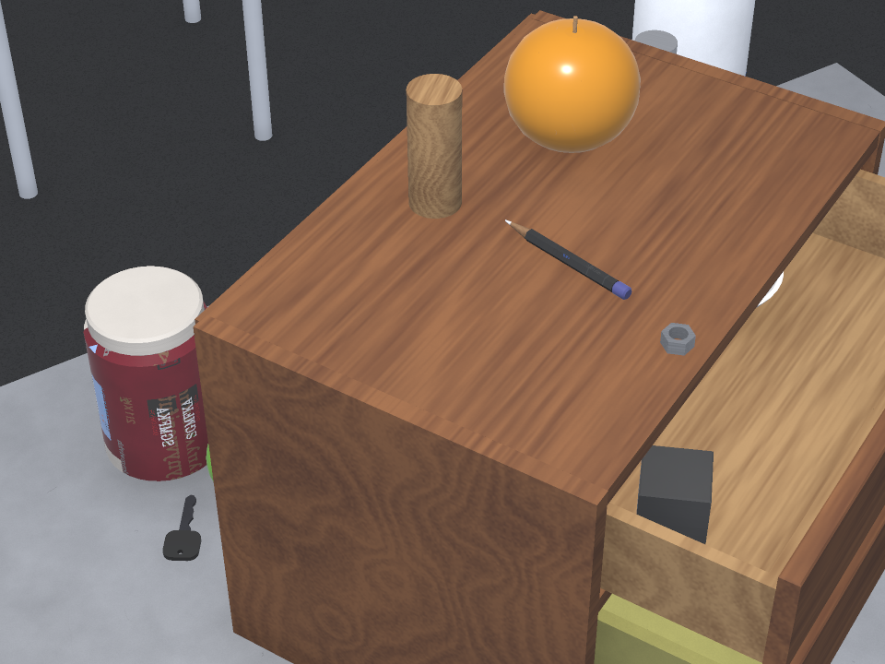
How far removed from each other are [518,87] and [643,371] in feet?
0.684

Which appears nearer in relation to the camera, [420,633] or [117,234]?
[420,633]

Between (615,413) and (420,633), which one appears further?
(420,633)

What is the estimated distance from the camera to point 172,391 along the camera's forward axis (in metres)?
1.193

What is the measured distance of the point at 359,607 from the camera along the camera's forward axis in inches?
41.38

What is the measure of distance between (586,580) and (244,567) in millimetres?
267

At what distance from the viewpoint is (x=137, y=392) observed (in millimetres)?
1188

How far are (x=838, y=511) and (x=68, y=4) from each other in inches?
98.54

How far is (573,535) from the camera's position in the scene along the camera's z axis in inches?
35.42

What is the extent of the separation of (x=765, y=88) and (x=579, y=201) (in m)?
0.172

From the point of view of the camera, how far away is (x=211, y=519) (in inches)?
48.24

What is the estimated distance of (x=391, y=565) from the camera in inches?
39.63

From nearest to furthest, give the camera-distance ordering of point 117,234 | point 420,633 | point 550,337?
point 550,337, point 420,633, point 117,234

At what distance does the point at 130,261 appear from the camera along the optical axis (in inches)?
102.86

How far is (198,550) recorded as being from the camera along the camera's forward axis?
120.1 centimetres

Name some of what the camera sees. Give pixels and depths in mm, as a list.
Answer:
- cylinder (434, 145): 1012 mm
- pencil (573, 261): 1006 mm

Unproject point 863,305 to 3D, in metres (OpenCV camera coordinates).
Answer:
(0.262, -0.016, 1.110)

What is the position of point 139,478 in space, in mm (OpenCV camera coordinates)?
(-212, 102, 1245)
